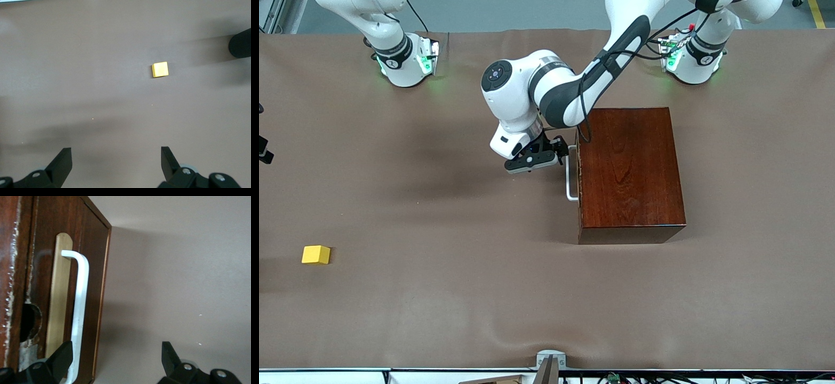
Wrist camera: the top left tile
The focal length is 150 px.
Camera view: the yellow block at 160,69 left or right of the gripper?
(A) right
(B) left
A
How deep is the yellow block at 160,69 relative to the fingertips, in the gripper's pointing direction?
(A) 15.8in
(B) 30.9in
A
